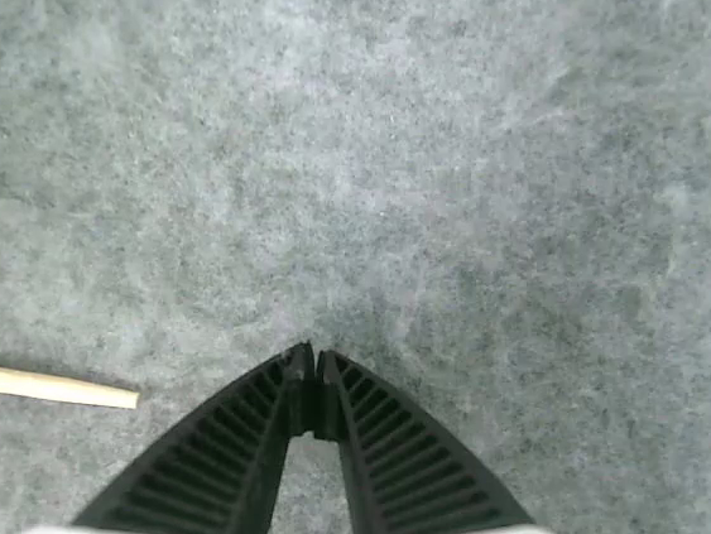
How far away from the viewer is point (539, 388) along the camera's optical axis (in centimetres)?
13.6

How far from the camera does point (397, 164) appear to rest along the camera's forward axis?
0.464ft

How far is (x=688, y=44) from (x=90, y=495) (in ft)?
0.597

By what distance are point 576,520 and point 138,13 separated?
0.164 m

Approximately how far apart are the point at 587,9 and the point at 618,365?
3.42 inches

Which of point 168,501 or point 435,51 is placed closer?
point 168,501

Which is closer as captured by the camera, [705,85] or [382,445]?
[382,445]

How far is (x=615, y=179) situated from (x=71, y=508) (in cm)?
15.3

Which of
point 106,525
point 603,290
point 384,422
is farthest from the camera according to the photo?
point 603,290

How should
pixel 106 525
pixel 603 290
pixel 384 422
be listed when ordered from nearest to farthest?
1. pixel 106 525
2. pixel 384 422
3. pixel 603 290

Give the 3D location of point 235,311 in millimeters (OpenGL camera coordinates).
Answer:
(-29, -11, -140)

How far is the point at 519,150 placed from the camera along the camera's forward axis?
0.462ft

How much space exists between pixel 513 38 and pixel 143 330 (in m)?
0.116

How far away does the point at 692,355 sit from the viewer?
0.445ft

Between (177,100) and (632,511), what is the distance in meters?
0.147

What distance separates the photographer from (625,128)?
14.0 cm

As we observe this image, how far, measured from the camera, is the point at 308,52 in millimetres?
145

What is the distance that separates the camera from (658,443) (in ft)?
0.441

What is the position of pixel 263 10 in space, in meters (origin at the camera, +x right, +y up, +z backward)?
(-0.024, 0.066, -0.146)

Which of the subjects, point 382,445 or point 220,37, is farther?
point 220,37

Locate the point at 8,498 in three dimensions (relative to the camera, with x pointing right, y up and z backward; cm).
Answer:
(-8.5, -5.6, -13.8)

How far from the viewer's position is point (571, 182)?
5.50 inches

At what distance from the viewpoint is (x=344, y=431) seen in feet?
0.350
